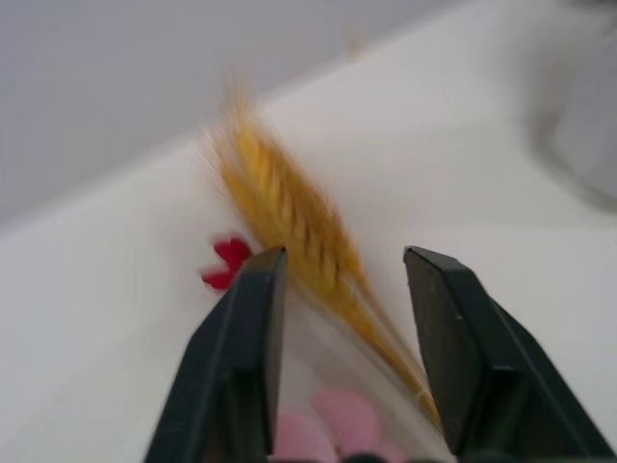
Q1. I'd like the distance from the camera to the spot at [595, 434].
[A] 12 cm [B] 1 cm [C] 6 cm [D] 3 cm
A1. C

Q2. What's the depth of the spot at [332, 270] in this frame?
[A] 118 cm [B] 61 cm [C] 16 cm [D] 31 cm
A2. C

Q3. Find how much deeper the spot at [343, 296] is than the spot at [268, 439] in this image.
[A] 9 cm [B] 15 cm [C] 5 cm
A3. A

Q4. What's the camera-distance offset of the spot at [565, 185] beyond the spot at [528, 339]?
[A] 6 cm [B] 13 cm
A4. B

